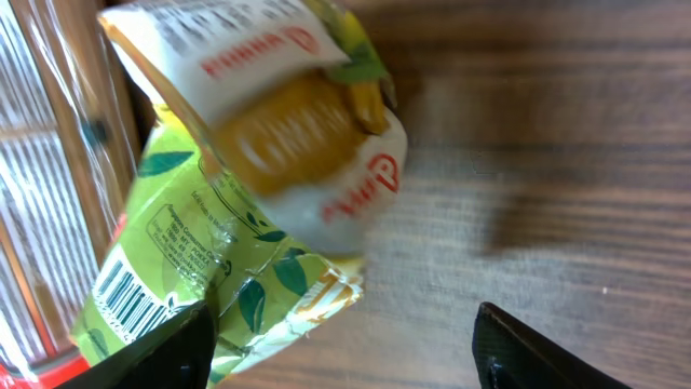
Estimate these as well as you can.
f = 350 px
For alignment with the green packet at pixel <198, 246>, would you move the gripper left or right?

Left.

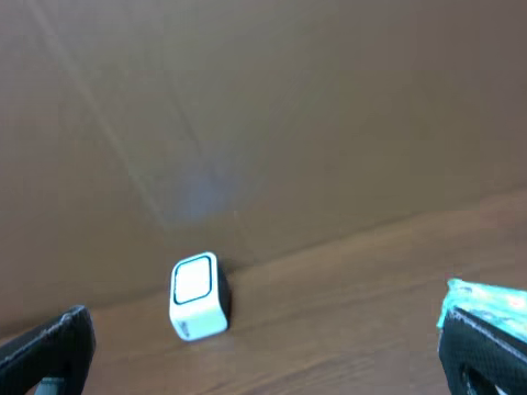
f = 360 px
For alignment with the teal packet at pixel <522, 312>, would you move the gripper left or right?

Right.

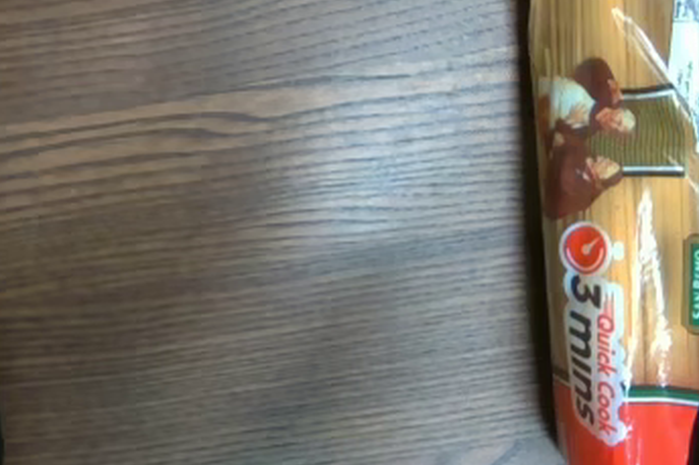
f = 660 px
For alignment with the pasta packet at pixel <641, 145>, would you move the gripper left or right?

Right.

